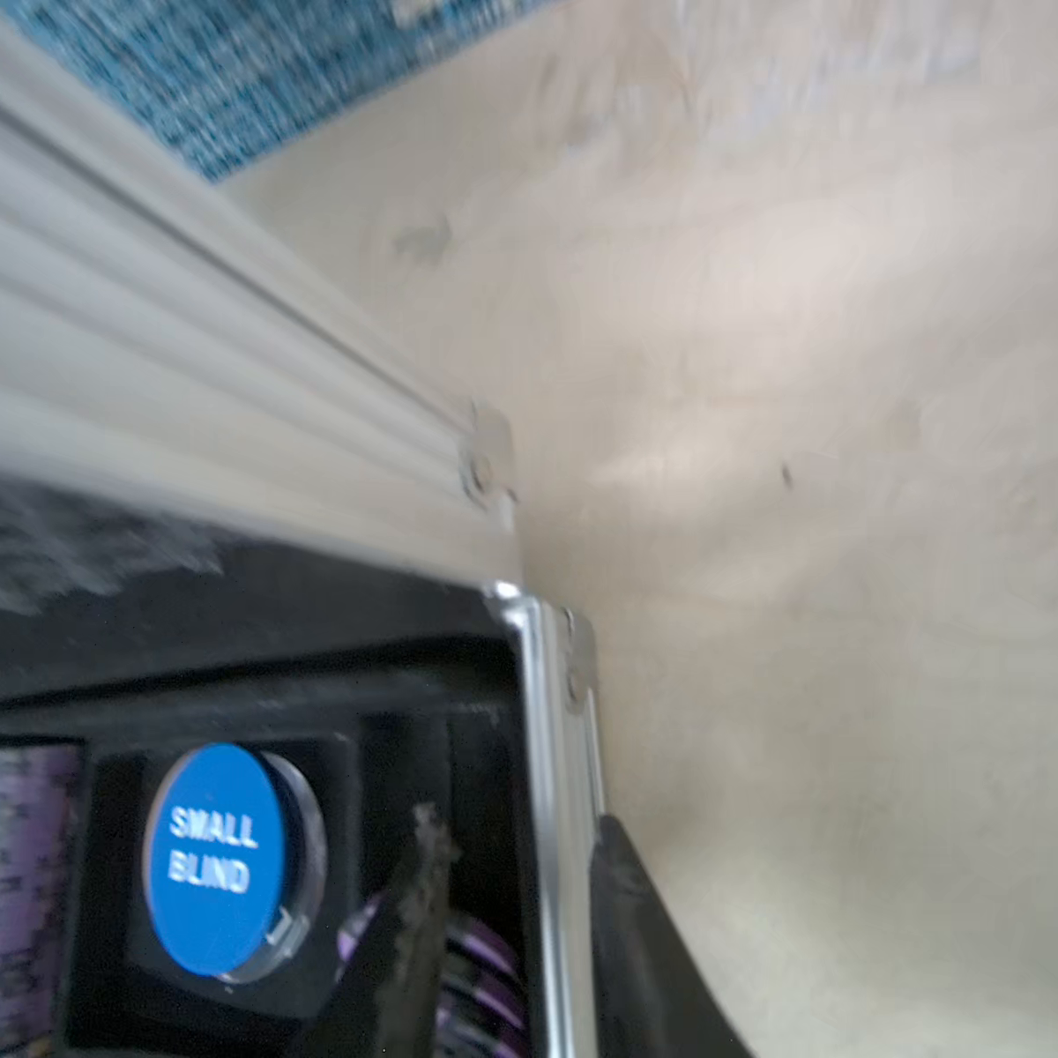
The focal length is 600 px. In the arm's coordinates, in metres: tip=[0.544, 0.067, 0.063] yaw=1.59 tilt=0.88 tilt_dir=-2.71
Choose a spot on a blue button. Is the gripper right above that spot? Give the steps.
Blue button: pixel (219, 831)
Going straight down, the gripper lands at: (544, 854)
Error right in the image ≈ -0.095 m
Error up in the image ≈ -0.004 m
Image right, in the arm's axes = (cos(yaw), sin(yaw)) = (cos(1.59), sin(1.59)) = (-0.019, 1.000)
Image up, in the arm's axes = (-sin(yaw), cos(yaw)) = (-1.000, -0.019)
Move = error right × image right + error up × image up = -0.095 × (-0.019, 1.000) + (-0.004) × (-1.000, -0.019) = (0.006, -0.095) m
Goal = tip + move = (0.544, 0.067) + (0.006, -0.095) = (0.550, -0.028) m
Distance to move = √(0.006² + (-0.095)²) = 0.095 m
Lined up (within 0.02 m)? 0.095 ≥ 0.02, so no
